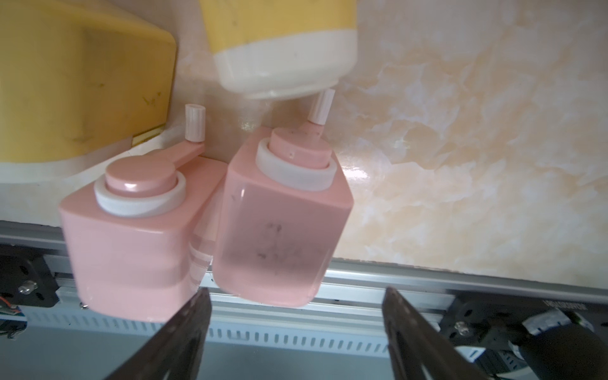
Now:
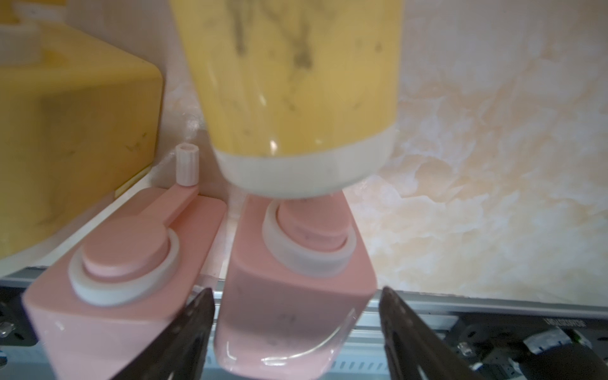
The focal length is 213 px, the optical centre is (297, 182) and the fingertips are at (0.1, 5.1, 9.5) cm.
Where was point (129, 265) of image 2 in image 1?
[145, 183]
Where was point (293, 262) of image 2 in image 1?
[281, 175]
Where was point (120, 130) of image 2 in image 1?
[140, 81]
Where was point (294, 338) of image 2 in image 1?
[282, 250]
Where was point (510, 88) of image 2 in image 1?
[488, 55]
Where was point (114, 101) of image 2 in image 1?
[136, 52]
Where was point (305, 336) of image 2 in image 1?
[291, 249]
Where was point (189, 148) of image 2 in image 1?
[197, 107]
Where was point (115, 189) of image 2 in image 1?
[133, 136]
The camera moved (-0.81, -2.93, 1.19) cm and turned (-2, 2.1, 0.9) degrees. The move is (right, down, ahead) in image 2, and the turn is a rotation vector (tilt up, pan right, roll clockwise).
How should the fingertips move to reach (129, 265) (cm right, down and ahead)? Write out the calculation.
Match in image 1: (145, 183)
Lens distortion: small
Without the rotation = (145, 183) rotated by (2, -2.1, -0.9) degrees = (133, 178)
Parallax in y = 178 - 265 = -87 px
Pixels from centre = 178 - 182 = -4 px
Depth = (focal length · move down - pixels from centre · move ahead) / parallax = (213 · (-2.93) - (-4) · 1.19) / (-87) = (-624.09 - (-4.76)) / (-87) = -619.33 / (-87) = 7.1 cm
Right of the camera ≈ -5.6 cm
Down from the camera ≈ 2.6 cm
Offset = (right, down, depth) - fingertips = (-5.6, 2.6, 7.1) - (0.1, 5.1, 9.5) = (-5.7, -2.5, -2.4) cm
Between the fingers? no
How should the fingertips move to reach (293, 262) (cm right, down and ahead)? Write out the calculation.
Match in image 1: (281, 175)
Lens distortion: small
Without the rotation = (281, 175) rotated by (2, -2.1, -0.9) degrees = (273, 168)
Parallax in y = 168 - 262 = -94 px
Pixels from centre = 168 - 182 = -14 px
Depth = (focal length · move down - pixels from centre · move ahead) / parallax = (213 · (-2.93) - (-14) · 1.19) / (-94) = (-624.09 - (-16.66)) / (-94) = -607.43 / (-94) = 6.5 cm
Right of the camera = (x - centre x) · depth / focal length = (293 - 297) · 6.5 / 213 = -0.1 cm
Down from the camera = (y - centre y) · depth / focal length = (262 - 182) · 6.5 / 213 = 2.4 cm
Offset = (right, down, depth) - fingertips = (-0.1, 2.4, 6.5) - (0.1, 5.1, 9.5) = (-0.2, -2.7, -3.0) cm
Between the fingers? no
